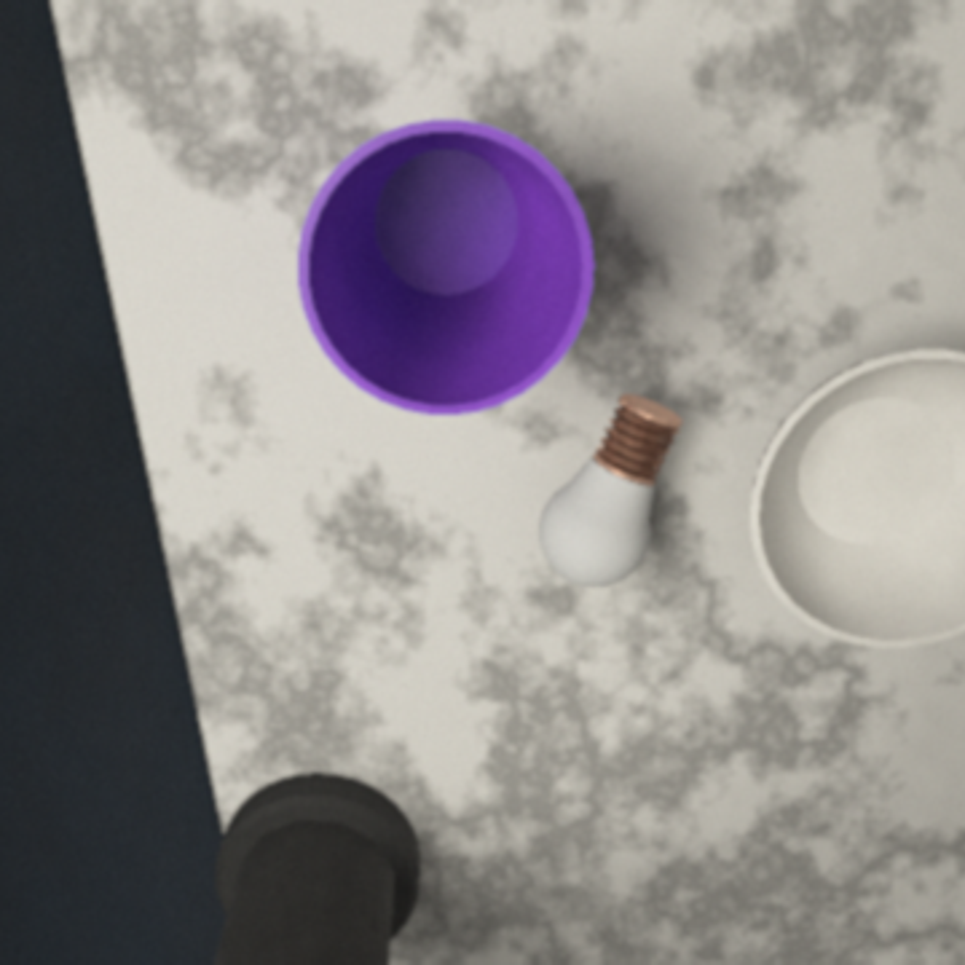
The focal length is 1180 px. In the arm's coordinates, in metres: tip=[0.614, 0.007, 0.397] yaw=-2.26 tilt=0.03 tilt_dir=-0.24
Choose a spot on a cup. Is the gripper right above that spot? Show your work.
Cup: pixel (446, 266)
Where the gripper would land: (449, 227)
Offset right in the picture ≈ -0.001 m
Offset up in the picture ≈ -0.015 m
Picture right, in the arm's axes = (cos(yaw), sin(yaw)) = (cos(-2.26), sin(-2.26)) = (-0.636, -0.772)
Picture up, in the arm's axes = (-sin(yaw), cos(yaw)) = (0.772, -0.636)
Move = offset right × picture right + offset up × picture up = -0.001 × (-0.636, -0.772) + (-0.015) × (0.772, -0.636) = (-0.011, 0.010) m
Goal = tip + move = (0.614, 0.007) + (-0.011, 0.010) = (0.603, 0.017) m
Distance to move = √((-0.011)² + 0.010²) = 0.015 m
Lined up (within 0.02 m)? 0.015 < 0.02, so yes
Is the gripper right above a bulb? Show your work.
Bulb: pixel (609, 499)
Where the gripper would land: (449, 227)
Offset right in the picture ≈ 0.057 m
Offset up in the picture ≈ -0.096 m
Picture right, in the arm's axes = (cos(yaw), sin(yaw)) = (cos(-2.26), sin(-2.26)) = (-0.636, -0.772)
Picture up, in the arm's axes = (-sin(yaw), cos(yaw)) = (0.772, -0.636)
Move = offset right × picture right + offset up × picture up = 0.057 × (-0.636, -0.772) + (-0.096) × (0.772, -0.636) = (-0.110, 0.017) m
Goal = tip + move = (0.614, 0.007) + (-0.110, 0.017) = (0.504, 0.024) m
Distance to move = √((-0.110)² + 0.017²) = 0.111 m
Lined up (within 0.02 m)? 0.111 ≥ 0.02, so no
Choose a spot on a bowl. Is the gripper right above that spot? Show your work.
Bowl: pixel (910, 497)
Where the gripper would land: (449, 227)
Offset right in the picture ≈ 0.181 m
Offset up in the picture ≈ -0.109 m
Picture right, in the arm's axes = (cos(yaw), sin(yaw)) = (cos(-2.26), sin(-2.26)) = (-0.636, -0.772)
Picture up, in the arm's axes = (-sin(yaw), cos(yaw)) = (0.772, -0.636)
Move = offset right × picture right + offset up × picture up = 0.181 × (-0.636, -0.772) + (-0.109) × (0.772, -0.636) = (-0.199, -0.070) m
Goal = tip + move = (0.614, 0.007) + (-0.199, -0.070) = (0.415, -0.063) m
Distance to move = √((-0.199)² + (-0.070)²) = 0.211 m
Lined up (within 0.02 m)? 0.211 ≥ 0.02, so no
